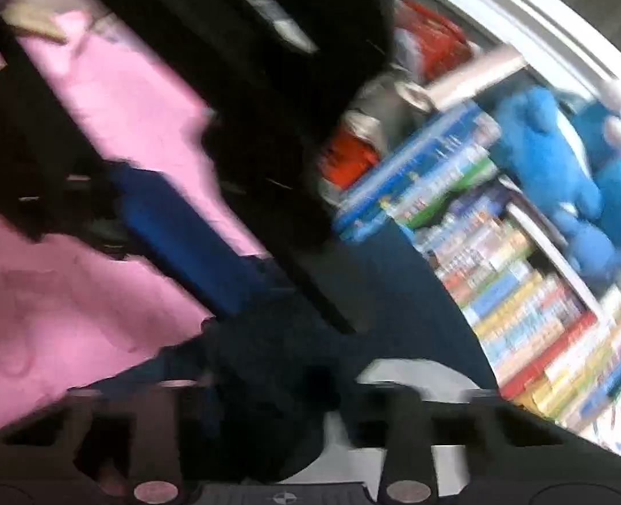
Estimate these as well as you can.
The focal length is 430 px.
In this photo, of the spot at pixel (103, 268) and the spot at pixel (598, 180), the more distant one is the spot at pixel (598, 180).
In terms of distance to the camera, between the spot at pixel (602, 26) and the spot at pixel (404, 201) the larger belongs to the spot at pixel (602, 26).
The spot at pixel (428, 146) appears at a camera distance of 53.0 cm.
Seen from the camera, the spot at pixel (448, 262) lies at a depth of 55.1 cm.
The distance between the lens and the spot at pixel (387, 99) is 51.0 cm.
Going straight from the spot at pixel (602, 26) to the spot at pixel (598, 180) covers 50.1 cm.
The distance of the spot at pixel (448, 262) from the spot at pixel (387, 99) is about 22.4 cm.
